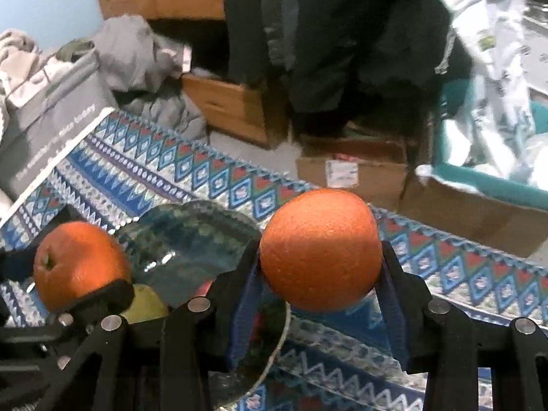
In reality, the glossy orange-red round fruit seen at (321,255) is 4.1 cm wide.
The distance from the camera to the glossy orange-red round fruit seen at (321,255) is 9.1 cm.
